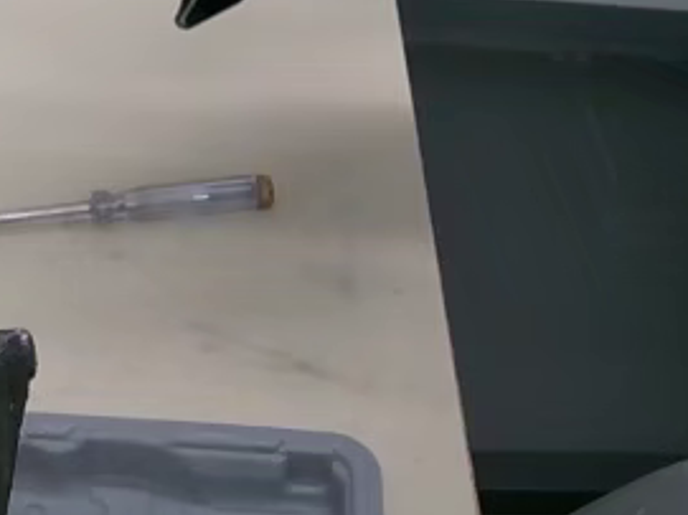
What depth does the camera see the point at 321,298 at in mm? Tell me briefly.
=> About 363 mm from the camera.
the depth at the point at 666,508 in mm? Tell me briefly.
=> Roughly 388 mm.
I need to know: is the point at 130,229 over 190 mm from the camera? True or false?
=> True.
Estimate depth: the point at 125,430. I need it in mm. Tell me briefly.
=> Estimated at 288 mm.
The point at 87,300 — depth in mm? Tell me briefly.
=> The depth is 347 mm.
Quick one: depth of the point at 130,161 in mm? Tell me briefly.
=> About 402 mm from the camera.
